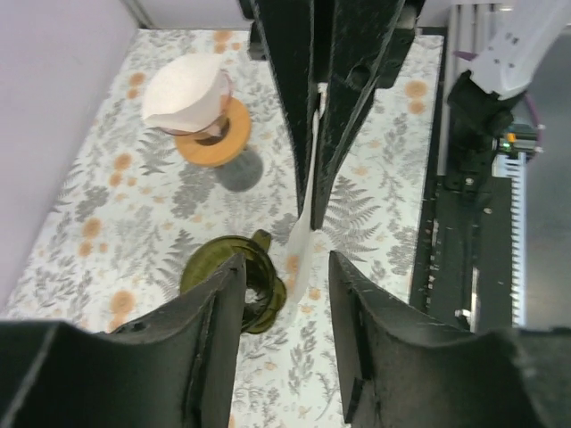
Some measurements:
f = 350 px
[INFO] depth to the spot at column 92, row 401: 4.2 cm.
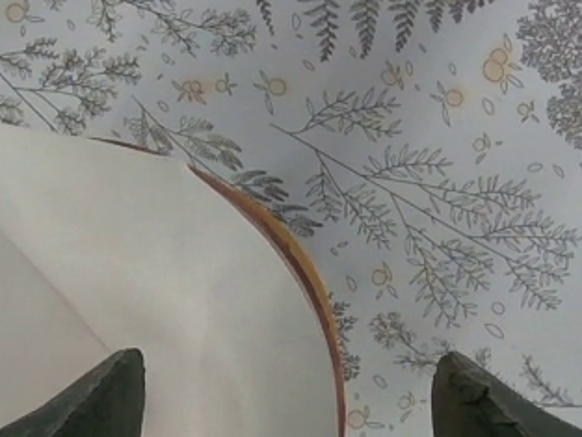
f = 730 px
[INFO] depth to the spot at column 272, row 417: 14.3 cm.
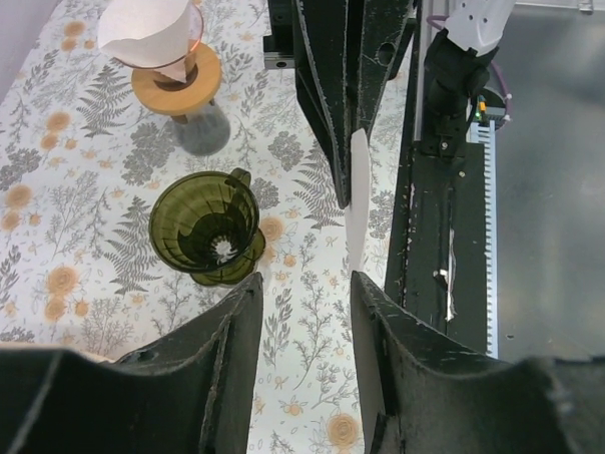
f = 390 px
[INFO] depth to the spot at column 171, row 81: 52.0 cm.
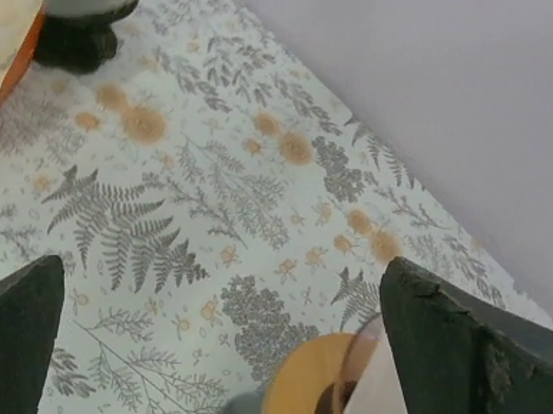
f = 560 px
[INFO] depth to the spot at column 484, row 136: 63.5 cm.
